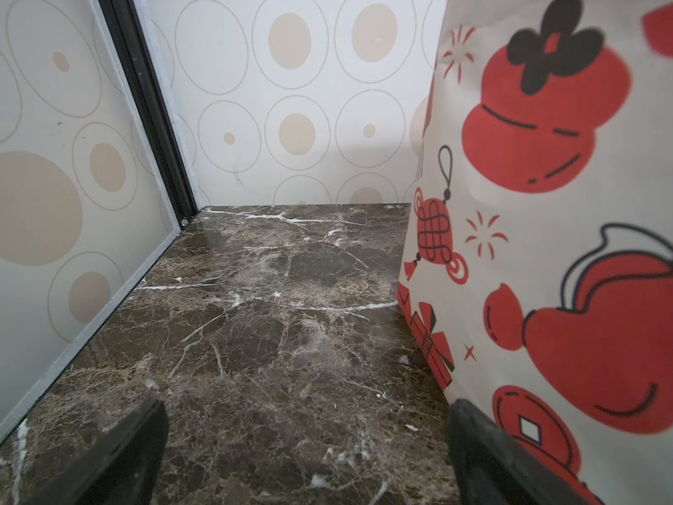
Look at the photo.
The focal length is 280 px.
- What distance separates pixel <343, 23> from the camera? I need it in metres.
= 0.373
- What distance separates pixel <233, 423> from the camera? I need it in metres.
= 0.196
- What distance separates pixel <432, 32> from the camera? I need it in metres.
= 0.380
- What distance separates pixel <240, 35> from the camera? I need it in metres.
= 0.375
- What distance separates pixel <374, 448> from the camera? I need it in metres.
= 0.186
- What distance separates pixel <313, 337> from the camera? I need it in metres.
= 0.254
- Depth to pixel <115, 37>, please. I need it in metres.
= 0.344
- how far pixel <233, 423> from pixel <374, 448>
I need it in metres.
= 0.098
